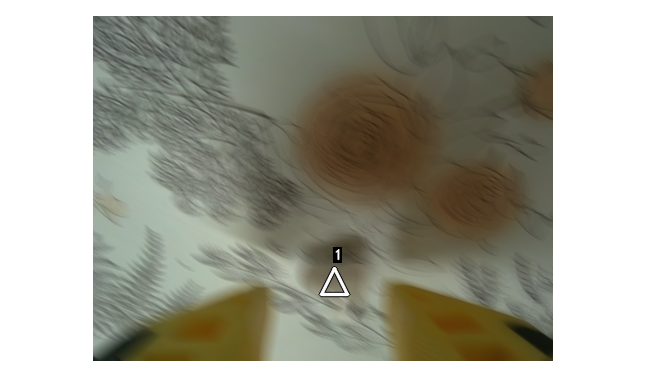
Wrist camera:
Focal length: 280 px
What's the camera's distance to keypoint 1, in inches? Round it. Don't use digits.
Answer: Four inches.
